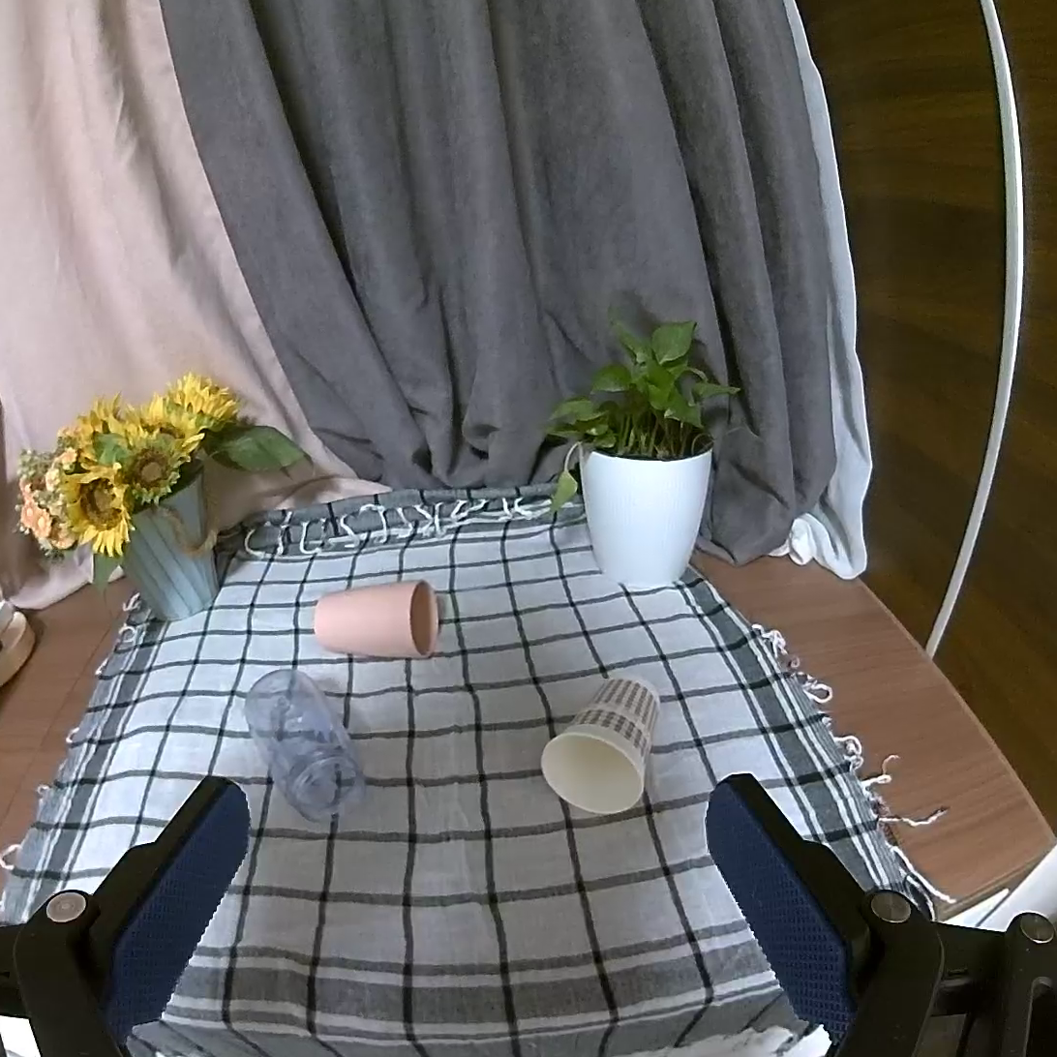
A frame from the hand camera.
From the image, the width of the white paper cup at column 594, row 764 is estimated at 6.4 centimetres.
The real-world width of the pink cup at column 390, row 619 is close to 6.6 centimetres.
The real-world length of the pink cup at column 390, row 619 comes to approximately 11.9 centimetres.
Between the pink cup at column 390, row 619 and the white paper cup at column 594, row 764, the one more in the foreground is the white paper cup.
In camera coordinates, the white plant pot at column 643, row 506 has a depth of 56.2 centimetres.
